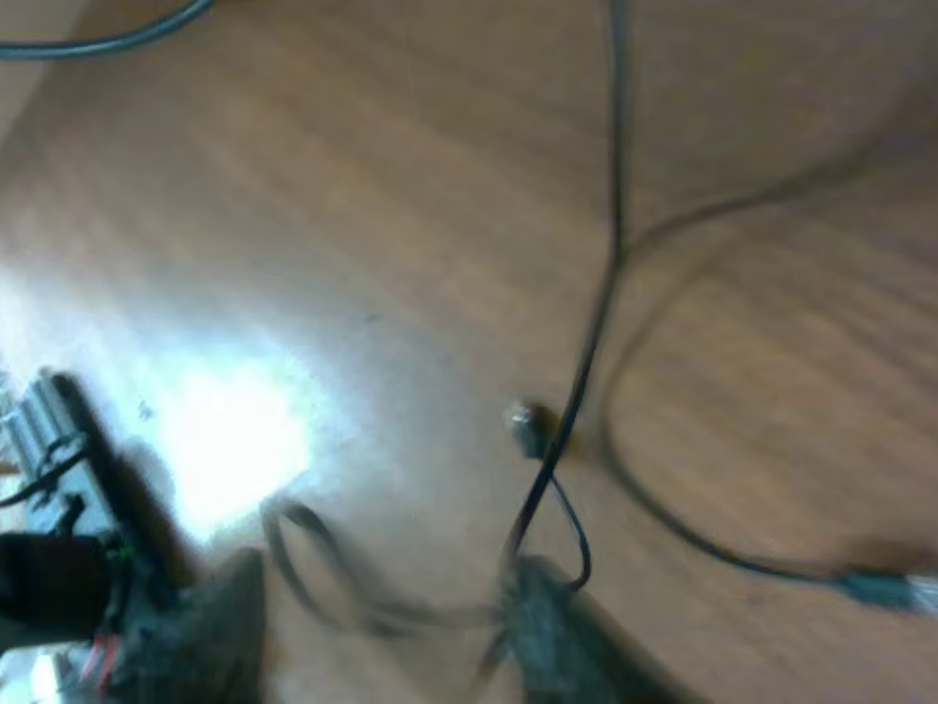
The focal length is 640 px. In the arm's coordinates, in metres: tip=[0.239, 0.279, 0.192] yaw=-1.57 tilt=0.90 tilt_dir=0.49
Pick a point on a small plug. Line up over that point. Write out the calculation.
Small plug: pixel (925, 595)
Spot straight below the gripper: (649, 575)
Error right in the picture ≈ 0.089 m
Error up in the picture ≈ -0.006 m
Picture right, in the arm's axes = (cos(yaw), sin(yaw)) = (cos(-1.57), sin(-1.57)) = (0.001, -1.000)
Picture up, in the arm's axes = (-sin(yaw), cos(yaw)) = (1.000, 0.001)
Move = error right × picture right + error up × picture up = 0.089 × (0.001, -1.000) + (-0.006) × (1.000, 0.001) = (-0.006, -0.089) m
Goal = tip + move = (0.239, 0.279) + (-0.006, -0.089) = (0.233, 0.190) m
Distance to move = √((-0.006)² + (-0.089)²) = 0.089 m
Lined up before the move (within 0.02 m)? 0.089 ≥ 0.02, so no
